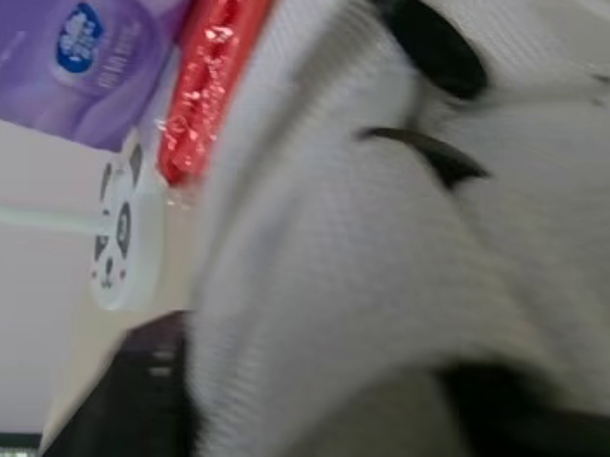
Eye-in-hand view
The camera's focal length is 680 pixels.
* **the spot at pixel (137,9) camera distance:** 24 cm.
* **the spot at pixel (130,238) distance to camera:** 34 cm.
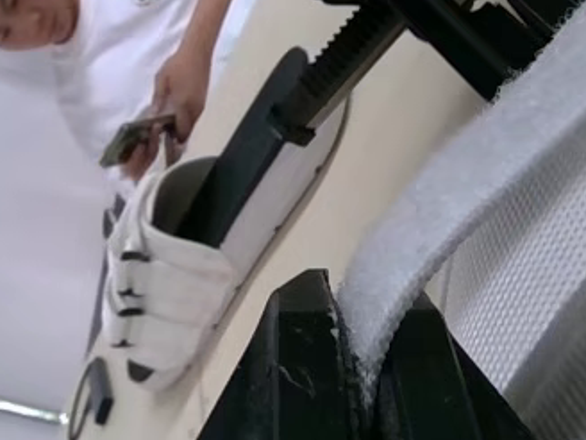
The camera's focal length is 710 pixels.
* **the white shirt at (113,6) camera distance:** 112 cm.
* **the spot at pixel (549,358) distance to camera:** 9 cm.
